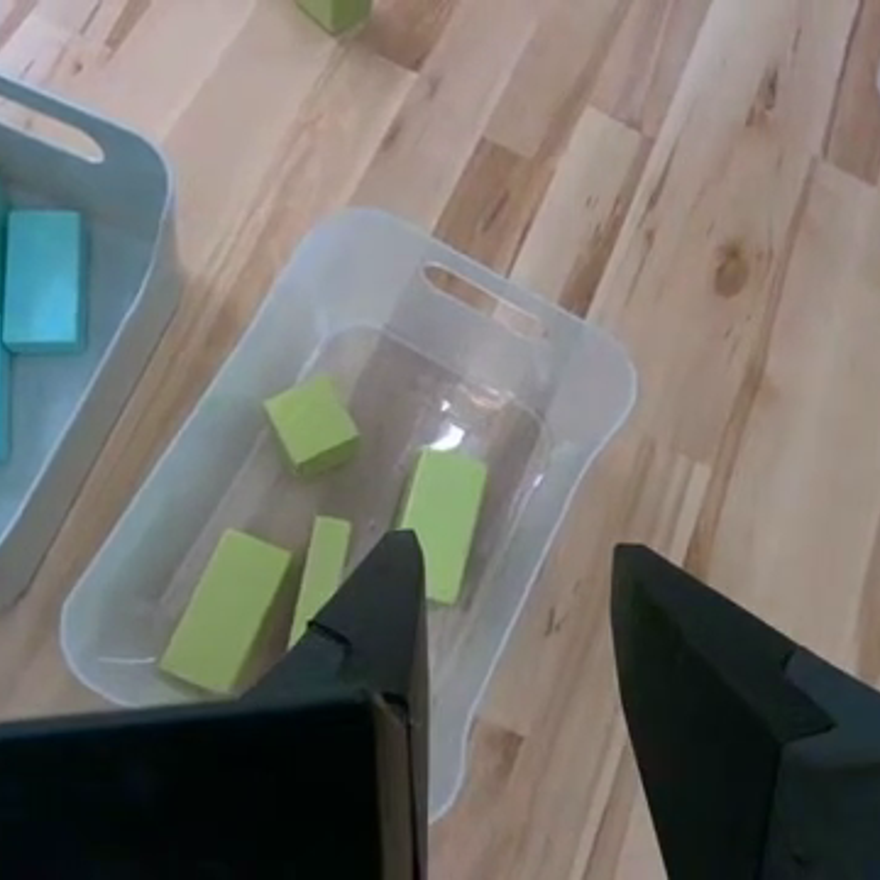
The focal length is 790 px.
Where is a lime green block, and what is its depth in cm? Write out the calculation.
Location: (216, 636)
Endpoints: (194, 682), (264, 543)
Size in pixels = sqrt((264 - 194)^2 + (682 - 543)^2) = 156 px
Actual size: about 6.0 cm
Depth = focal length * actual size / size in pixels = 790 * 6.0 / 156 = 30.4 cm
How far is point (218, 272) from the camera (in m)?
0.372
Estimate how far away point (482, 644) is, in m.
0.353
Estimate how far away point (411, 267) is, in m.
0.330
